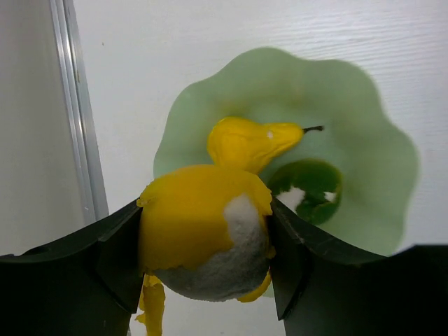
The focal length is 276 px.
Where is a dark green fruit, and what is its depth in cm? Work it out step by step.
Position in the image: (308, 190)
Edges: (285, 165), (337, 208)
Span in the image = √((337 - 285)² + (208 - 165)²) = 67 px
Real span ≈ 6.4 cm
Distance = focal length · real span / span in the image = 276 · 6.4 / 67 = 26.4 cm
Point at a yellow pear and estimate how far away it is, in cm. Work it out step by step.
Position in the image: (245, 143)
Edges: (261, 169), (266, 124)
Span in the image = √((266 - 261)² + (169 - 124)²) = 45 px
Real span ≈ 4.4 cm
Distance = focal length · real span / span in the image = 276 · 4.4 / 45 = 27.0 cm
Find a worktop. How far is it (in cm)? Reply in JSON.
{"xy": [176, 42], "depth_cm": 29.7}
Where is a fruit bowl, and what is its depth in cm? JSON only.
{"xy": [364, 105], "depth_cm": 21.6}
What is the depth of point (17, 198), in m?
0.348
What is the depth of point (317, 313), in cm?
6.9
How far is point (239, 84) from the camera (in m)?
0.238
